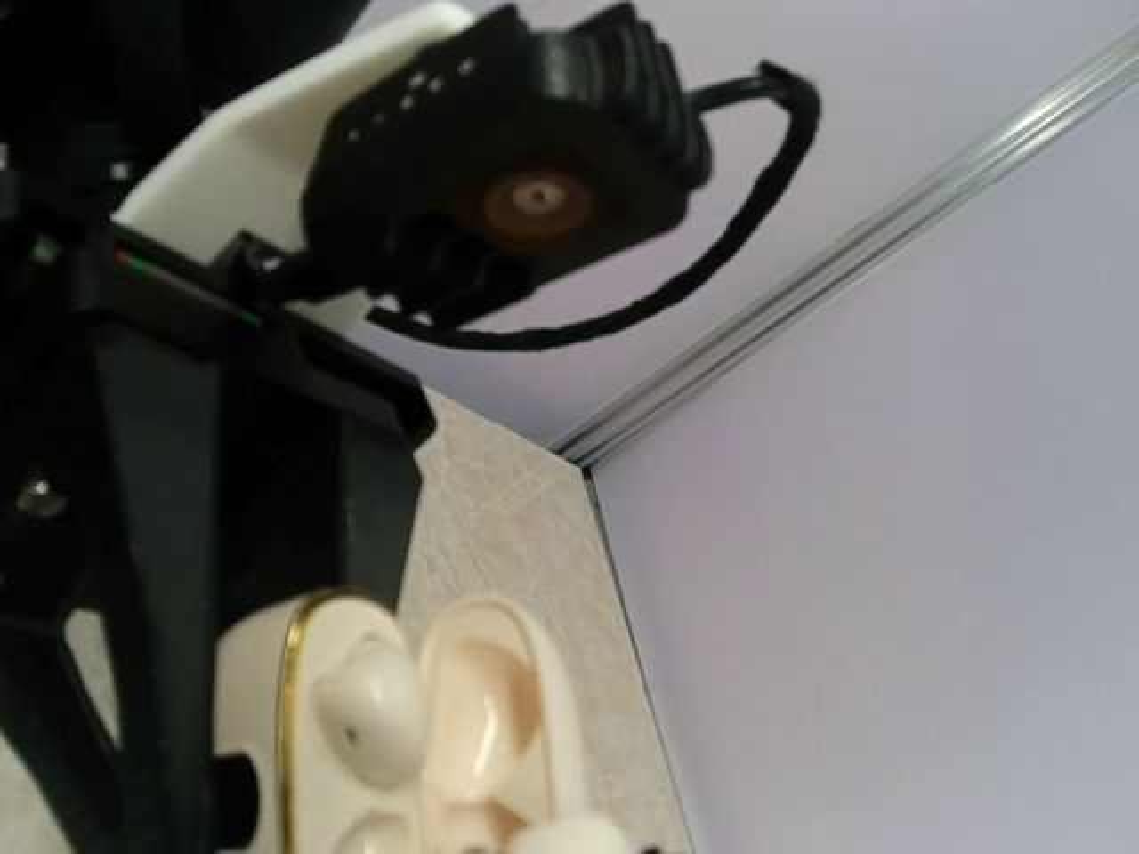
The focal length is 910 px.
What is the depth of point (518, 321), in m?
0.850
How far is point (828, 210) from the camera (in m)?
0.828
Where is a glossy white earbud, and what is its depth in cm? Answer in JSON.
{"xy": [369, 701], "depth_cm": 10.2}
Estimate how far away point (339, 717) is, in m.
0.102
